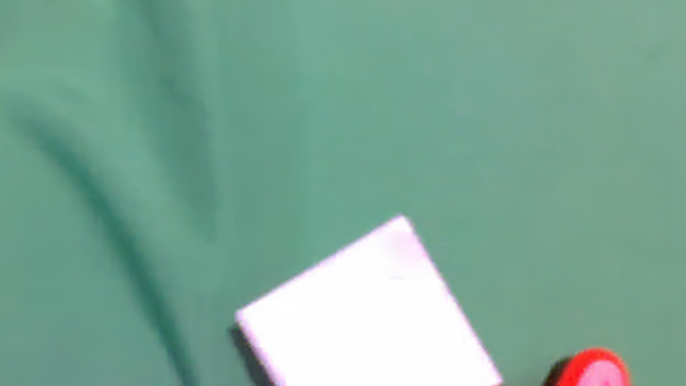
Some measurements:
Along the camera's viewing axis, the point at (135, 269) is 22.3 cm out.
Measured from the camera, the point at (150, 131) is 22.8 cm away.
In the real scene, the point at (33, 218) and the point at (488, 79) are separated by 11.8 cm, point to point.
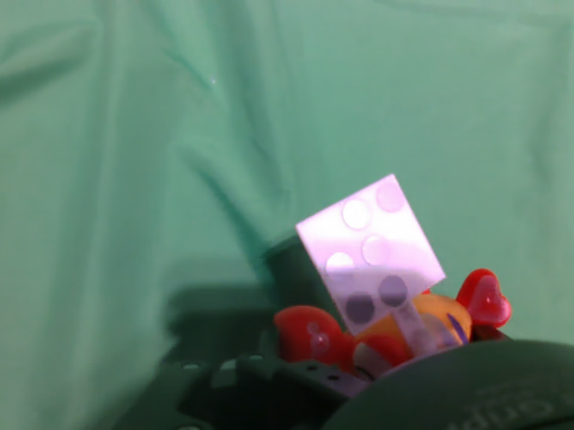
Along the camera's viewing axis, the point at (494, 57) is 30.3 cm out.
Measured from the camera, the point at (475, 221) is 30.7 cm away.
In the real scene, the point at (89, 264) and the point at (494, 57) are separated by 24.6 cm, point to point.
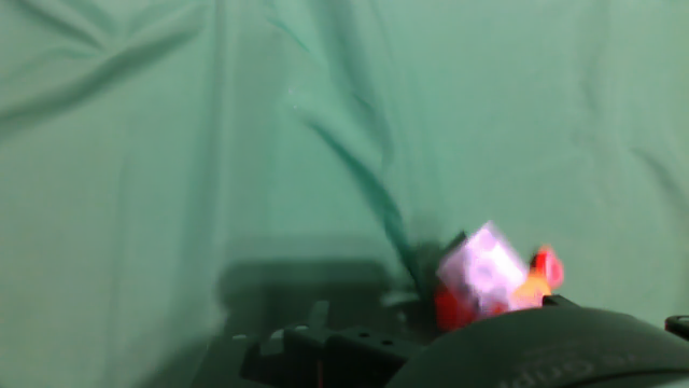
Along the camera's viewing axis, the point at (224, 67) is 28.3 cm out.
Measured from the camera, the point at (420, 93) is 30.6 cm away.
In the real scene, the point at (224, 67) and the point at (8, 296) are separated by 17.6 cm, point to point.
